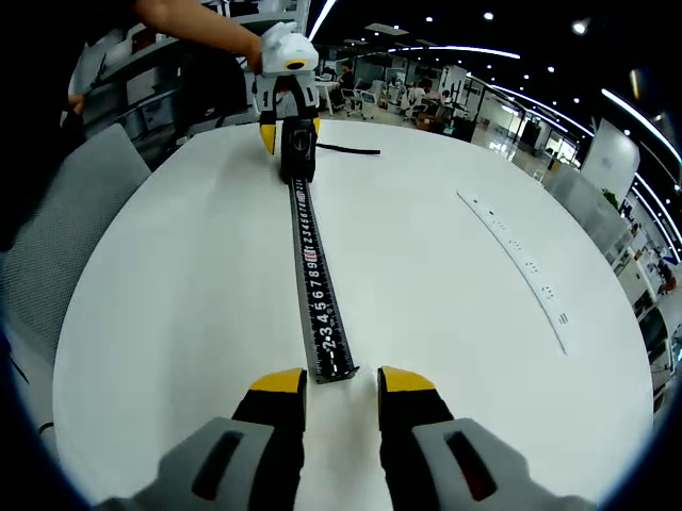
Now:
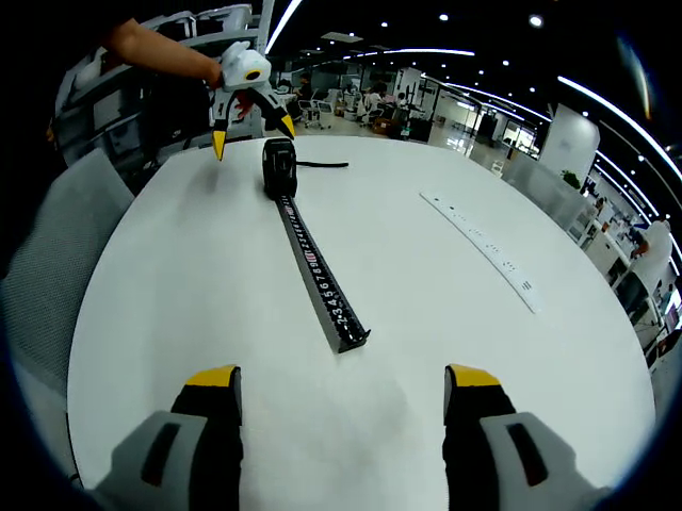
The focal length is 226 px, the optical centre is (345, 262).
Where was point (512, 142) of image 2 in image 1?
[553, 152]
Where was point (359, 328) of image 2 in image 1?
[348, 359]
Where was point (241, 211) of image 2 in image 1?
[249, 194]
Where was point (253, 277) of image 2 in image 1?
[242, 271]
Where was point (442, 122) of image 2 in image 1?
[486, 125]
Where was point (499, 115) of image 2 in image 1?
[542, 123]
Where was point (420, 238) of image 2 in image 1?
[450, 246]
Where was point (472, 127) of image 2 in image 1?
[515, 132]
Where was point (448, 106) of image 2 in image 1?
[492, 109]
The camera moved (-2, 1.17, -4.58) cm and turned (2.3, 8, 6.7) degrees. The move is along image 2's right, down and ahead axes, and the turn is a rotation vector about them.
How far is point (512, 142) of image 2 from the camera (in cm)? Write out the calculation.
Same point in image 1: (553, 152)
Lens distortion: too large to triangulate
Depth ≈ 397.2 cm
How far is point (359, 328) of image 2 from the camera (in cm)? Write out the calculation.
Same point in image 1: (348, 359)
Lens distortion: small
Without the rotation = (348, 359) rotated by (-2.3, -8, -6.7) degrees = (328, 371)
Disparity in y = 371 − 328 = 43 px
Pixels from centre = 371 − 262 = 109 px
Depth = (focal length × move down − pixels from centre × move ahead) ÷ disparity = (226 × 1.17 − 109 × (-4.58)) ÷ 43 = (264.42 − (-499.22)) ÷ 43 = 763.64 ÷ 43 = 17.8 cm
